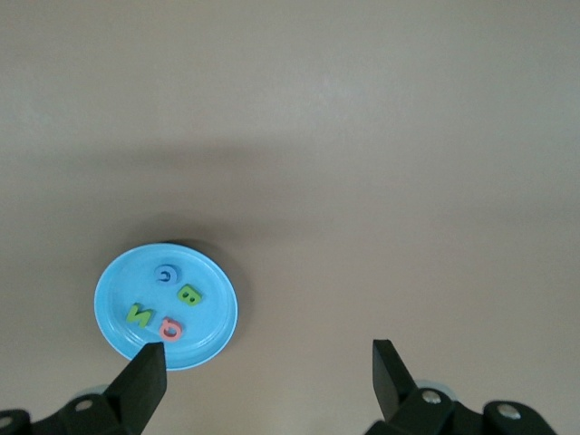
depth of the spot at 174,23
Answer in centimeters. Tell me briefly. Depth: 42.5 centimetres.
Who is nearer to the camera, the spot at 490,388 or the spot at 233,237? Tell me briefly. The spot at 233,237 is in front.
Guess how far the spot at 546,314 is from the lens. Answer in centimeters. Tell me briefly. Its depth is about 55.2 centimetres.
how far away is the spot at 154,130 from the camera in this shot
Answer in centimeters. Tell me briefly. Estimated at 45.5 centimetres.
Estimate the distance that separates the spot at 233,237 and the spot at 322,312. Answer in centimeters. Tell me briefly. roughly 17.6 centimetres
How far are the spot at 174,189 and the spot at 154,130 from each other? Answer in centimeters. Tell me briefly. Around 8.0 centimetres, point to point.
